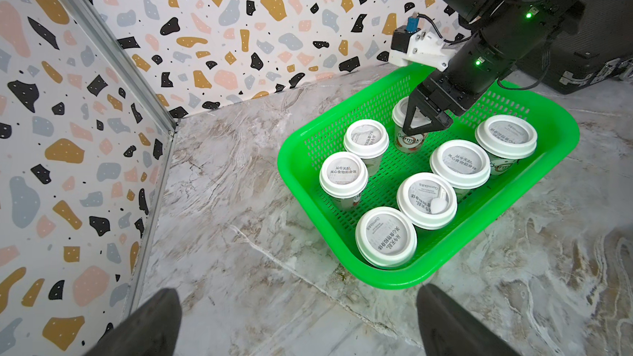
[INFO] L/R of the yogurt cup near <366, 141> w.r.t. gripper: Right
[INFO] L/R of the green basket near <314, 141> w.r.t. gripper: Right
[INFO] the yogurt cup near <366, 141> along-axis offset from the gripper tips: 0.305 meters
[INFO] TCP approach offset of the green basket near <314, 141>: 0.330 meters
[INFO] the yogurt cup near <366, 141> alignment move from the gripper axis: 0.111 meters right and 0.069 meters down
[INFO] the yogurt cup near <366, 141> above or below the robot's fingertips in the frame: Above
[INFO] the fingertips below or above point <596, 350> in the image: Above
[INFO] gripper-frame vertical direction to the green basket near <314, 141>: Down
